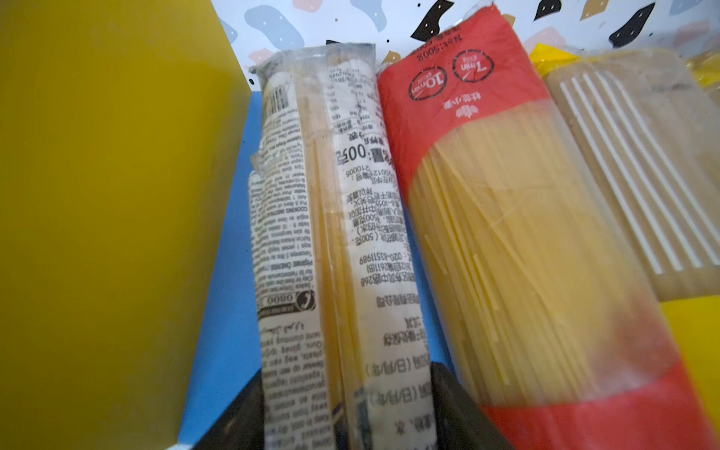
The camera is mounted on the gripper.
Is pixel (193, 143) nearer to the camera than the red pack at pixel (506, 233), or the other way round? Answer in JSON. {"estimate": "red pack at pixel (506, 233)"}
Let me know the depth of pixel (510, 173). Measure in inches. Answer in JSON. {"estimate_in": 4.3}
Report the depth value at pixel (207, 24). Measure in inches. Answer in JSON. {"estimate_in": 5.3}
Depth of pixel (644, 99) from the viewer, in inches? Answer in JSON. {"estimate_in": 5.1}
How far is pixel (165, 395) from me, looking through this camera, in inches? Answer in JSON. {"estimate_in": 4.1}
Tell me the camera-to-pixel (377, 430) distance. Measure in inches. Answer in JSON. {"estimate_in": 2.9}
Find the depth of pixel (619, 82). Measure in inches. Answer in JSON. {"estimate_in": 5.3}
